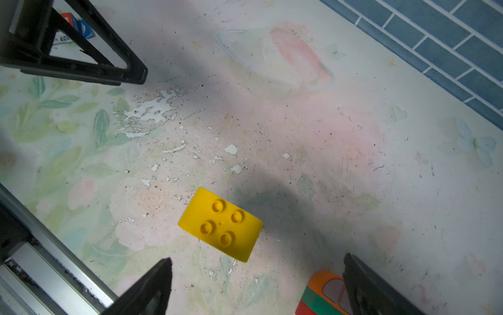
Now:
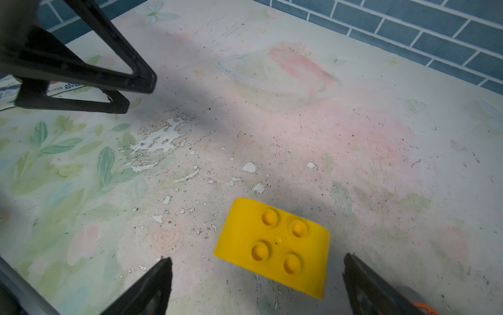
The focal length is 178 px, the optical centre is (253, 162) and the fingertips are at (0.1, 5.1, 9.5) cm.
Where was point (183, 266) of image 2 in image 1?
[164, 223]
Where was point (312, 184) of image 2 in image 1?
[284, 172]
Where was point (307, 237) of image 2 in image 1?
[241, 223]
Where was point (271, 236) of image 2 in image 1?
[217, 219]
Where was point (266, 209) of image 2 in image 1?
[216, 200]
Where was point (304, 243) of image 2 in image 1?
[238, 227]
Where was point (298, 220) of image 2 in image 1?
[237, 211]
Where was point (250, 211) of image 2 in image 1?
[205, 200]
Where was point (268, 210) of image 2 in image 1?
[218, 201]
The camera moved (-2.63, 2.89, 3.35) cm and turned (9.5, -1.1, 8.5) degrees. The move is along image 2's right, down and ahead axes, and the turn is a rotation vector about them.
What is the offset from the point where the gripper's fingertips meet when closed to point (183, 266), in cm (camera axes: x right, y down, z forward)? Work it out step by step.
Same point in image 1: (164, 223)
Lens distortion: small
With the camera's turn undone = (164, 223) rotated by (-9.5, 1.1, -8.5) degrees = (174, 271)
Disparity in x = 174 - 183 = -9 px, too small to triangulate
Depth ~ 21.6 cm
Right of the camera ~ -8.6 cm
Down from the camera ~ 11.7 cm
Offset = (right, down, depth) - fingertips = (-8.6, 11.7, 21.6) - (0.1, 5.1, 9.5) = (-8.7, 6.6, 12.1) cm
Between the fingers? no
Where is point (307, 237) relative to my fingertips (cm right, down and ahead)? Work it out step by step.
Same point in image 1: (241, 223)
Lens distortion: small
With the camera's turn undone = (241, 223) rotated by (-9.5, 1.1, -8.5) degrees = (256, 259)
Disparity in x = 256 - 307 = -51 px
Pixels from centre = 256 - 253 = 3 px
Depth = (focal length * move right - pixels from centre * move ahead) / disparity = (178 * (-2.63) - 3 * 3.35) / (-51) = (-468.14 - 10.05) / (-51) = -478.19 / (-51) = 9.4 cm
Right of the camera ~ 2.8 cm
Down from the camera ~ 3.7 cm
Offset = (right, down, depth) - fingertips = (2.8, 3.7, 9.4) - (0.1, 5.1, 9.5) = (2.7, -1.4, -0.1) cm
Between the fingers? maybe
